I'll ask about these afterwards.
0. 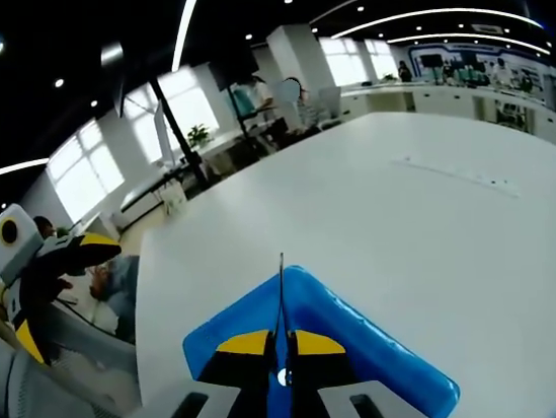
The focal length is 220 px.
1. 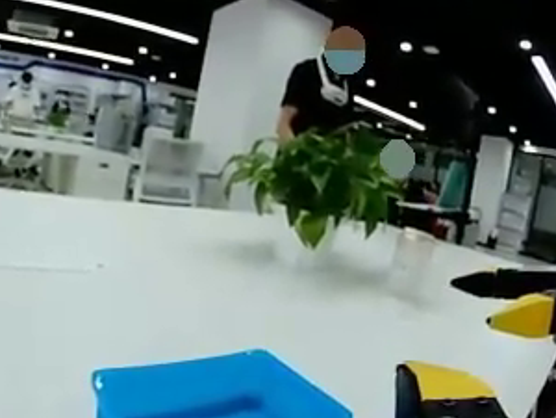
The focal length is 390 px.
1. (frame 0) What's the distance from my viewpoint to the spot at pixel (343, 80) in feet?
14.5
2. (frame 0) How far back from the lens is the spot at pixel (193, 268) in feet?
1.1
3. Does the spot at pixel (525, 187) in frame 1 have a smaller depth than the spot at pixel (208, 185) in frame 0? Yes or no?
no
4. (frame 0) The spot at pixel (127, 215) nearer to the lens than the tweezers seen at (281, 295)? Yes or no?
no
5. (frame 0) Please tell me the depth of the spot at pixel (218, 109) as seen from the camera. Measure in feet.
12.6
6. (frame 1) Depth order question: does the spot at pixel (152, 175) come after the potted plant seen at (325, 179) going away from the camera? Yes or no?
yes
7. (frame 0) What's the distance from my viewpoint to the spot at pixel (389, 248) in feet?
0.7
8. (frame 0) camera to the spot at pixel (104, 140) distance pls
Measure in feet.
9.6
